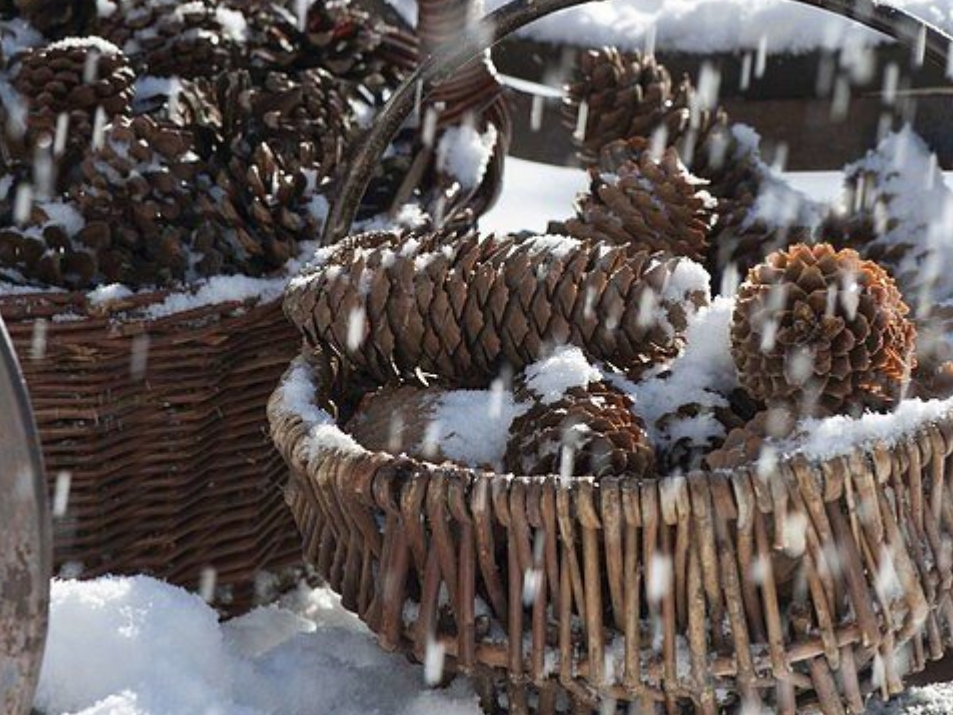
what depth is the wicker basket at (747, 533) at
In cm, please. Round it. Depth: 101 centimeters.
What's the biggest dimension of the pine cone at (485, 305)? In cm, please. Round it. Roughly 15 centimeters at its longest.
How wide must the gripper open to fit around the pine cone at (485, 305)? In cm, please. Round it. Close to 5 centimeters.
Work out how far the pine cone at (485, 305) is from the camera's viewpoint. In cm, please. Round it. It's roughly 112 centimeters from the lens.
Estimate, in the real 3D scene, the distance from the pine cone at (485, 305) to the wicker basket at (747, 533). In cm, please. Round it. The distance is about 15 centimeters.
